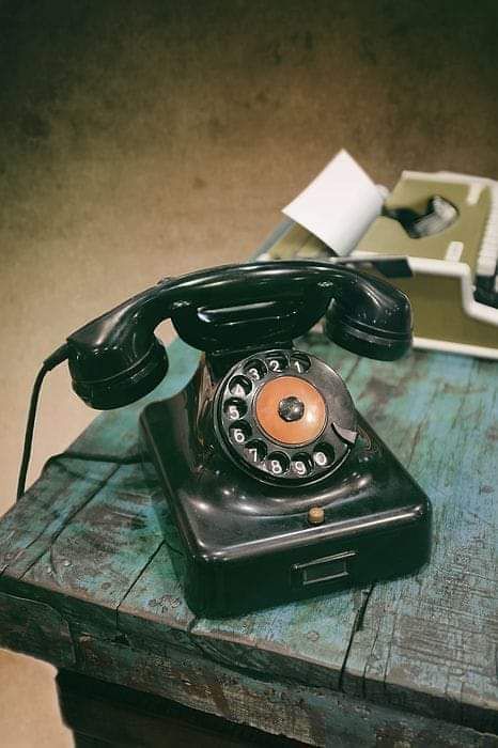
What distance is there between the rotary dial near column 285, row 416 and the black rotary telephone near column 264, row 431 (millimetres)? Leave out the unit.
15
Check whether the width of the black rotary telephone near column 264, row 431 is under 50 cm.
Yes
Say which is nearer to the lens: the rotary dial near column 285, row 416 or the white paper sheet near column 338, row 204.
rotary dial
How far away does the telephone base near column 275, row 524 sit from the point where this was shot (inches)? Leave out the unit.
23.7
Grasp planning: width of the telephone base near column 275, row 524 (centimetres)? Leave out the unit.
15.1
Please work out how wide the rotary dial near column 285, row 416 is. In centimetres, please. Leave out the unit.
8.3
